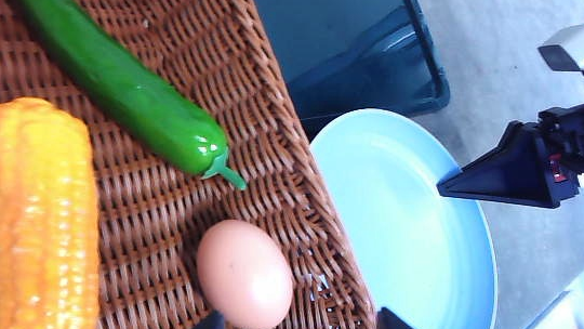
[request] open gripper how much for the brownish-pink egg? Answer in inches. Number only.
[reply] 2.2
